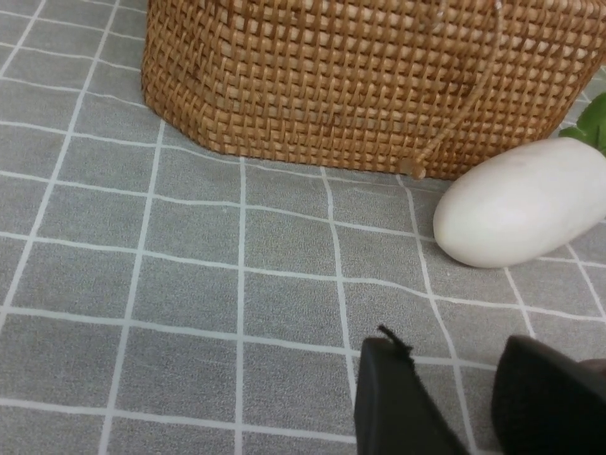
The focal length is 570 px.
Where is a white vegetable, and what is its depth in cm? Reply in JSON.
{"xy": [529, 200], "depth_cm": 28.0}
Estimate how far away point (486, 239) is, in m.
0.28
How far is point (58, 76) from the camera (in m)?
0.35
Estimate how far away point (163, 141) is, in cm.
32.4
